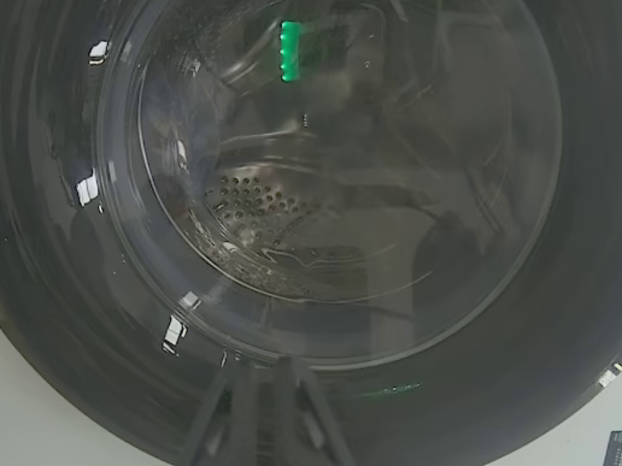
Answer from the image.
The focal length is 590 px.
Judging by eye, the spot at (494, 229) is 0.40 metres from the camera.
The z-distance from the camera to the spot at (125, 27) is 0.37 metres.
Relative to the camera, the spot at (6, 60) sits at a depth of 0.35 metres.
The distance between the lens and the spot at (31, 107) is 0.36 metres.
As the crow flies, the spot at (31, 107) to the spot at (99, 25) is 0.06 metres.
